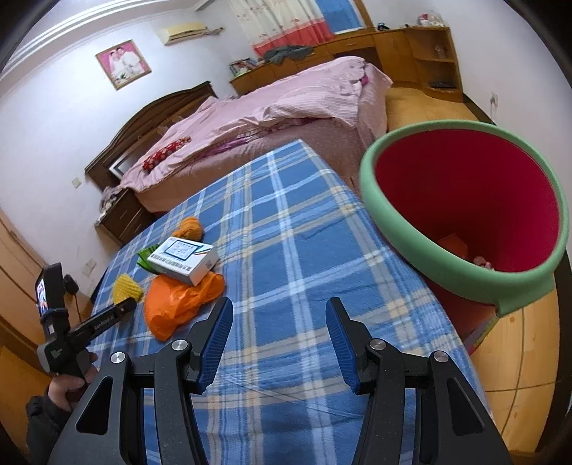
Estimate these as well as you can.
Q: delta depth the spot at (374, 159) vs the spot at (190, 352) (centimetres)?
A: Approximately 12.7cm.
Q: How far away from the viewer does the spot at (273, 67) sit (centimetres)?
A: Approximately 240.0cm.
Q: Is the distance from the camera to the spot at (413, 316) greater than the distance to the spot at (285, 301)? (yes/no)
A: No.
